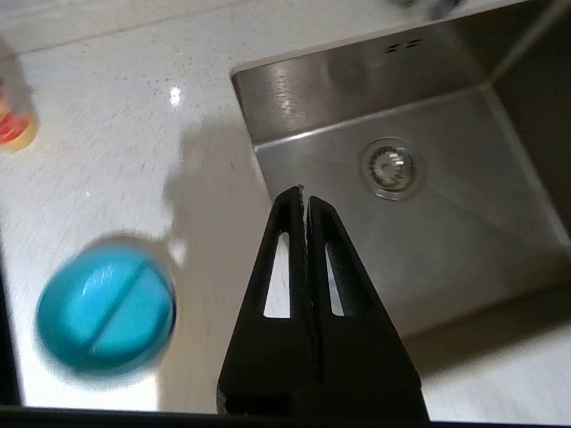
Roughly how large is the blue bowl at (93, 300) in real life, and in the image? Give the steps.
Actual span: about 11.9 cm
Endpoints: (61, 268), (150, 357)
Span in the image = sqrt((150 - 61)^2 + (357 - 268)^2) = 126 px
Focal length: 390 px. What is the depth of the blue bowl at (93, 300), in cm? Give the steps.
Depth = focal length * actual span / span in the image = 390 * 11.9 / 126 = 36.8 cm
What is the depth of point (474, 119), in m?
0.733
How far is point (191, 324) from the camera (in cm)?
39.9
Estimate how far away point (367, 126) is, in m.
0.726
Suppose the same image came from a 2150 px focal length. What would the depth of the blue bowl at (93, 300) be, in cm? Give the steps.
Depth = focal length * actual span / span in the image = 2150 * 11.9 / 126 = 203.1 cm
